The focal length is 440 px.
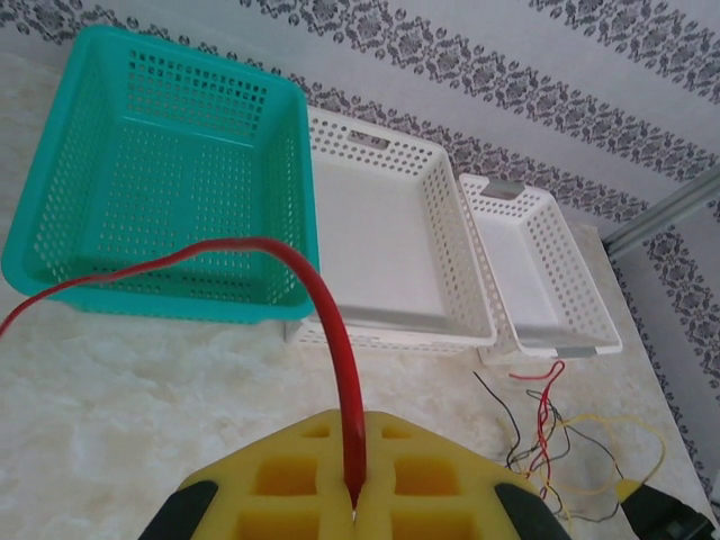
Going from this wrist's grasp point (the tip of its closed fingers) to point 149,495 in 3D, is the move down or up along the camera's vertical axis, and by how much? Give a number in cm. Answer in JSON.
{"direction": "down", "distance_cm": 16.1}

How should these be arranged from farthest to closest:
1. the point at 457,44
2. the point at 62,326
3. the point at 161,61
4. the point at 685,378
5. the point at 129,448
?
the point at 685,378 > the point at 457,44 > the point at 161,61 > the point at 62,326 > the point at 129,448

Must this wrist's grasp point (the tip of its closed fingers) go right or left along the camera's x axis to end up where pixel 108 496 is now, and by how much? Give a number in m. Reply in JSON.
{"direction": "left", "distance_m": 0.209}

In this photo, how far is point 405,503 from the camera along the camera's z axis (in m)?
0.060

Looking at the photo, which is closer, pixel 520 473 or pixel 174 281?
pixel 174 281

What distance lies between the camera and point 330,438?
80 mm

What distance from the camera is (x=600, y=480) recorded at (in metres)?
0.601

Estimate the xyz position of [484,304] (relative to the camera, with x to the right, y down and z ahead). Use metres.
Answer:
(0.168, 0.039, 0.564)

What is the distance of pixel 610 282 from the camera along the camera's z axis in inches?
33.75

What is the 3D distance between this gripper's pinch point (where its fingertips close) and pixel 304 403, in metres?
0.411

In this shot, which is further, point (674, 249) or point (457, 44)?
point (674, 249)

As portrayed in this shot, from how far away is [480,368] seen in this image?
0.616 meters

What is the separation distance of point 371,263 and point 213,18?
36.7 centimetres

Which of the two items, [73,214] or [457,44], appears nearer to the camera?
[73,214]

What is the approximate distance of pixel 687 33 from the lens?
1.897ft

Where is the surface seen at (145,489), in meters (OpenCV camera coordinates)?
(-0.183, 0.191, 0.388)

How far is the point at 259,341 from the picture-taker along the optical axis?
50.1 cm

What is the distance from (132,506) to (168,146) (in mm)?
424

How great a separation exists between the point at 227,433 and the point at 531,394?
42.5cm

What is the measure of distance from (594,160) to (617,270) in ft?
1.007

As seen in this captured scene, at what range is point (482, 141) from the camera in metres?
0.719

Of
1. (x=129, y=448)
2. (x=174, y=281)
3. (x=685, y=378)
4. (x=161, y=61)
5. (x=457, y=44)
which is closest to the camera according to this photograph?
(x=129, y=448)

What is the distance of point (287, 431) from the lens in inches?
3.22

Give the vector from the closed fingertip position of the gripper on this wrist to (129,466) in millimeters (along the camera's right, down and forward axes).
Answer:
(-200, 138, 298)

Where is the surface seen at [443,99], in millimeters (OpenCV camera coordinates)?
(135, -257, 650)

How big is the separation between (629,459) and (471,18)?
0.654m

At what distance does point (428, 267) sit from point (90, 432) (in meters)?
0.467
